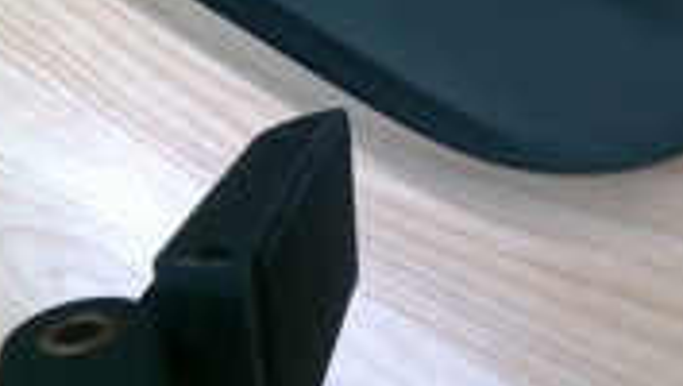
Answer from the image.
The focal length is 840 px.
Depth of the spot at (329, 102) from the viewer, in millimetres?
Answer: approximately 244 millimetres
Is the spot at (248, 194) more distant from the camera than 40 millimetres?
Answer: yes
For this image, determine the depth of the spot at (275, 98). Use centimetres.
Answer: approximately 24.9 centimetres
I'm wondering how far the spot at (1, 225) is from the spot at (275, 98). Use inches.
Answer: approximately 3.6 inches
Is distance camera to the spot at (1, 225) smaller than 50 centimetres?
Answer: yes
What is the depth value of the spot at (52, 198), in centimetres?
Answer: approximately 26.9 centimetres
